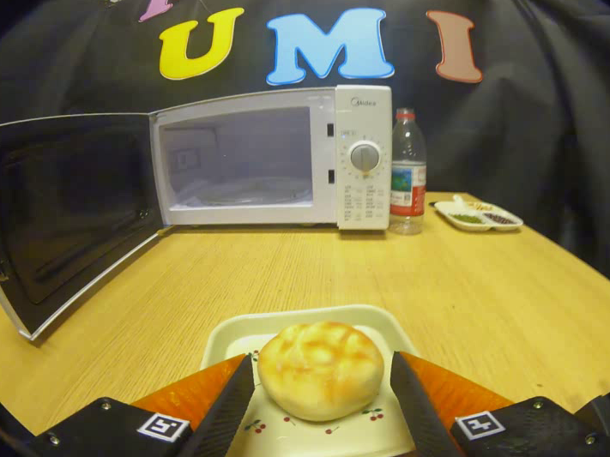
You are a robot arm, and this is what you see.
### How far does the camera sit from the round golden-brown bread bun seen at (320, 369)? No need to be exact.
The round golden-brown bread bun seen at (320, 369) sits about 13 cm away.

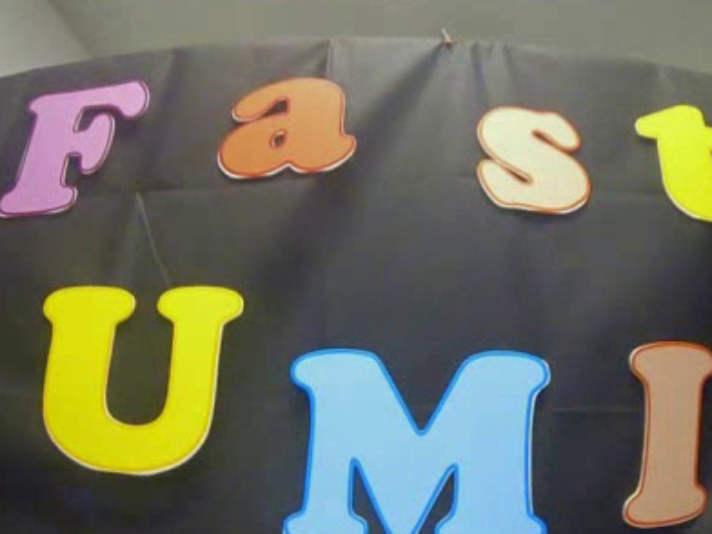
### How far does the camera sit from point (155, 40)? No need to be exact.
Point (155, 40) sits about 227 cm away.

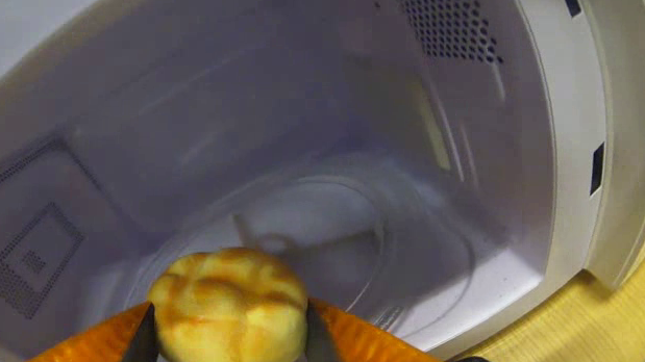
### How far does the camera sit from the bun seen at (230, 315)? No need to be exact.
The bun seen at (230, 315) sits about 11 cm away.

